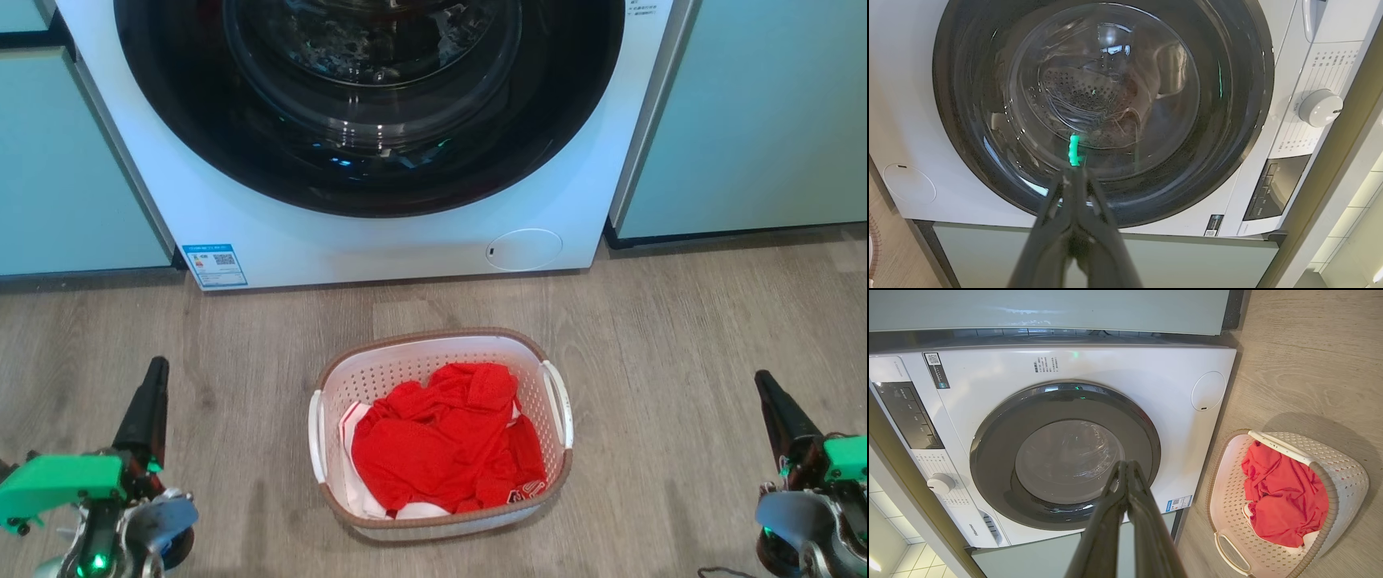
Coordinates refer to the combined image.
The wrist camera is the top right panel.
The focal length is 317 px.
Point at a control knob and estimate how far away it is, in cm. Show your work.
Position in the image: (1320, 106)
Opposite edges: (1309, 124), (1330, 90)
Apparent size = sqrt((1330 - 1309)**2 + (124 - 90)**2) = 40 px
True size ~ 5.1 cm
Depth = focal length * true size / apparent size = 317 * 5.1 / 40 = 40.4 cm
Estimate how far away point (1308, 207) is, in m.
0.572
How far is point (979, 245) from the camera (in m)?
0.752
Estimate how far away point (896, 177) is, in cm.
62.9
